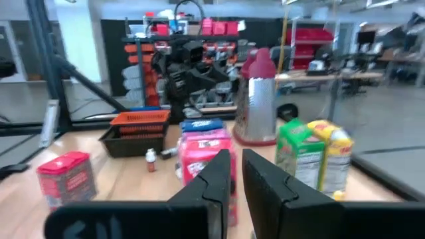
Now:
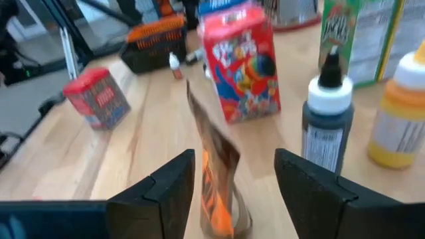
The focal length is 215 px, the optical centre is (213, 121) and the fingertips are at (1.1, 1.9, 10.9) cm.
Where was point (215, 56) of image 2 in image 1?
[189, 171]
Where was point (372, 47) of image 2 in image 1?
[309, 182]
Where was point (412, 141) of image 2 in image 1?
out of view
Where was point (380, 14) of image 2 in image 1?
[313, 162]
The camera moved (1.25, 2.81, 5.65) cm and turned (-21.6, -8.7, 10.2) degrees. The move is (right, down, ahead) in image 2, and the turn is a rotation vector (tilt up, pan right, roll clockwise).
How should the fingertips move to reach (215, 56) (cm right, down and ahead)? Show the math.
Same point in image 1: (189, 171)
Lens distortion: small
Without the rotation = (189, 171) rotated by (21.6, 8.7, -10.2) degrees = (224, 90)
Parallax in y = 90 - 56 = 34 px
Pixels from centre = 90 - 121 = -31 px
Depth = (focal length * move down - pixels from centre * move ahead) / parallax = (215 * 2.81 - (-31) * 5.65) / 34 = (604.15 - (-175.15)) / 34 = 779.3 / 34 = 22.9 cm
Right of the camera = (x - centre x) * depth / focal length = (215 - 213) * 22.9 / 215 = 0.2 cm
Down from the camera = (y - centre y) * depth / focal length = (56 - 121) * 22.9 / 215 = -6.9 cm
From the fingertips = (right, down, depth) - fingertips = (0.2, -6.9, 22.9) - (1.1, 1.9, 10.9) = (-0.9, -8.8, 12.0) cm
Between the fingers? no
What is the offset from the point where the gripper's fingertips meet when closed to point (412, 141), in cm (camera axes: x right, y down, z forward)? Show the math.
Same point in image 1: out of view, so can't triangulate
Estimated depth ≈ 16.4 cm
Right of the camera ≈ 15.5 cm
Down from the camera ≈ 1.6 cm
From the fingertips = (right, down, depth) - fingertips = (15.5, 1.6, 16.4) - (1.1, 1.9, 10.9) = (14.4, -0.3, 5.5) cm
Between the fingers? no
